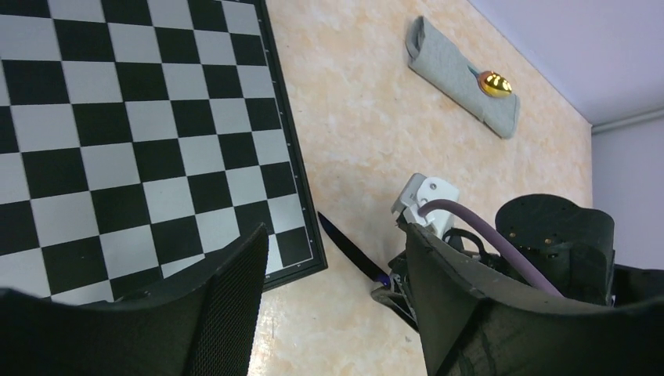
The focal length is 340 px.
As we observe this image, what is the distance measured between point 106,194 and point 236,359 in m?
0.229

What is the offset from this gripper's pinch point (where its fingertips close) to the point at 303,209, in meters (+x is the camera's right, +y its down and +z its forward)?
(-0.037, 0.004, 0.213)

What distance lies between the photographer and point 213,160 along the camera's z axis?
1.038 feet

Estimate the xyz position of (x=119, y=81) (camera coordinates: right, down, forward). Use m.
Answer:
(-0.185, -0.090, 0.284)

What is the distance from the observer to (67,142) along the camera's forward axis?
0.257 meters

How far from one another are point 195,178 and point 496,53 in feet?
2.095

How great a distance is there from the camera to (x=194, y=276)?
8.7cm

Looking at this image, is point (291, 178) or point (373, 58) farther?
point (373, 58)

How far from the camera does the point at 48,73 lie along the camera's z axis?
0.258 m

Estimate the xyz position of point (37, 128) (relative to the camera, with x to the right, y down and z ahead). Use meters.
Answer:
(-0.224, -0.044, 0.249)

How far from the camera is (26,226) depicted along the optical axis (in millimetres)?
237

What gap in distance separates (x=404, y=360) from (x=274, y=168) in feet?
0.972

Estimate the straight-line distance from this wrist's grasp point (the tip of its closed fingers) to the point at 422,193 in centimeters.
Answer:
16.0

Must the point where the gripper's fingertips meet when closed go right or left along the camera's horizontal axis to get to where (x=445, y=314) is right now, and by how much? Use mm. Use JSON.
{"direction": "right", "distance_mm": 31}

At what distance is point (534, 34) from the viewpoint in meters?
0.716

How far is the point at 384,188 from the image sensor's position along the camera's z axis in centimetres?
45.8

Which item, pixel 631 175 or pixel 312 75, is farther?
pixel 631 175

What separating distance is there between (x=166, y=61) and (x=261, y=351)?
0.957 feet

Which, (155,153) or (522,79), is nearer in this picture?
(155,153)

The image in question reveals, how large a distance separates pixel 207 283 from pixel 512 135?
2.208ft

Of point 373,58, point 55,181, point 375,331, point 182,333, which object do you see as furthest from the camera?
point 373,58

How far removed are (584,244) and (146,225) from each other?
320 mm

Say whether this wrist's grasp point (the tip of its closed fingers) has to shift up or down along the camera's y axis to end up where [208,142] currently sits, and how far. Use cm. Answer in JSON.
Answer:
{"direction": "up", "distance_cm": 6.2}

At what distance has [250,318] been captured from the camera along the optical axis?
0.390 feet

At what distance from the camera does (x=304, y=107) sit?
407mm

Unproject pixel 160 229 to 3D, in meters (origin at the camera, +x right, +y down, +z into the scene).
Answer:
(-0.149, 0.035, 0.283)

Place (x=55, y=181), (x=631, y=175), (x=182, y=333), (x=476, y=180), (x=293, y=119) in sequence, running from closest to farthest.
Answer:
1. (x=182, y=333)
2. (x=55, y=181)
3. (x=293, y=119)
4. (x=476, y=180)
5. (x=631, y=175)
